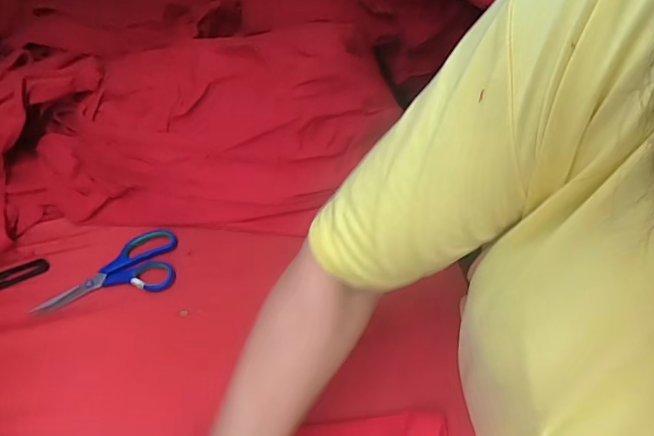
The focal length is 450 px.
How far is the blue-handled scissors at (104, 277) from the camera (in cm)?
52.7
